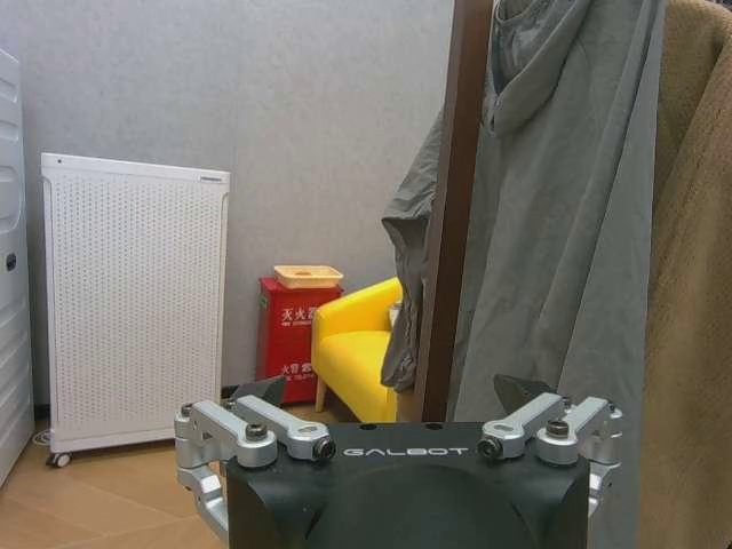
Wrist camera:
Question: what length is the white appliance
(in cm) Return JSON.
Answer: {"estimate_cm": 103}

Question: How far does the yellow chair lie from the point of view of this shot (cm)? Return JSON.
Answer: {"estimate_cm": 177}

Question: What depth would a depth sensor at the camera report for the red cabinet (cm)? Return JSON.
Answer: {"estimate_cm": 208}

